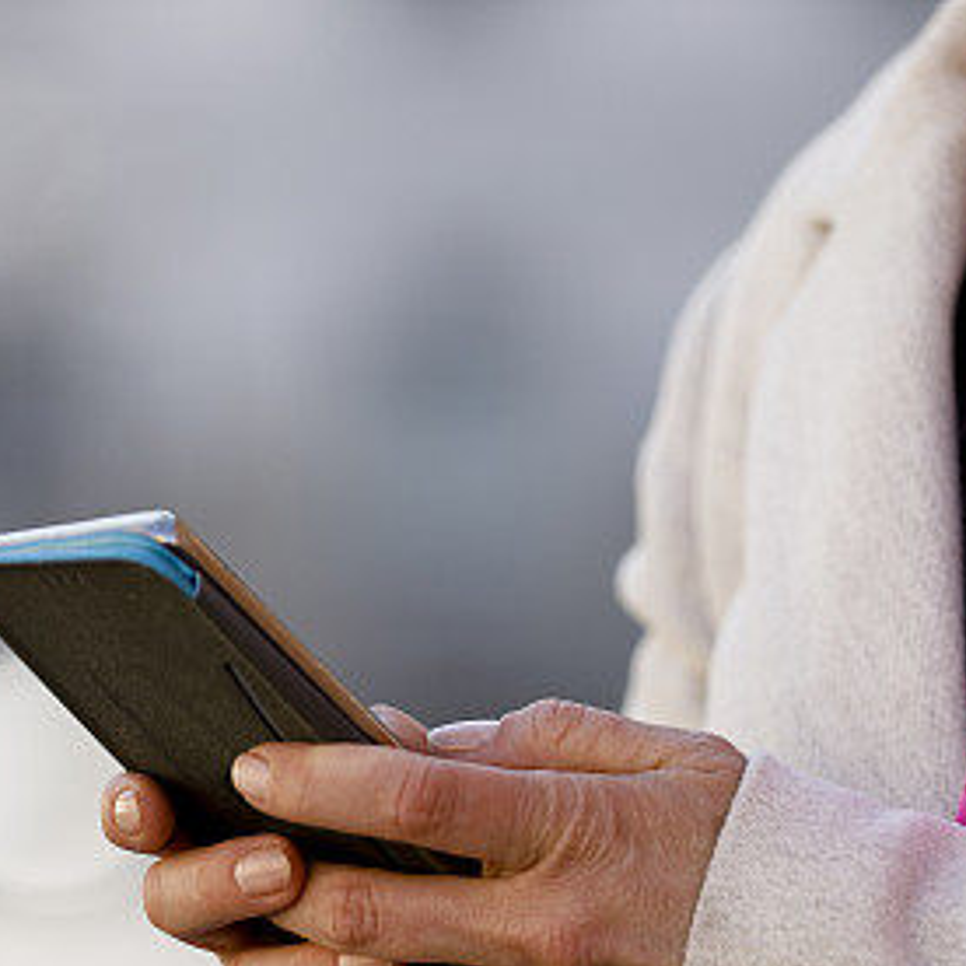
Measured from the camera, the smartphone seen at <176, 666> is 88.6 centimeters away.
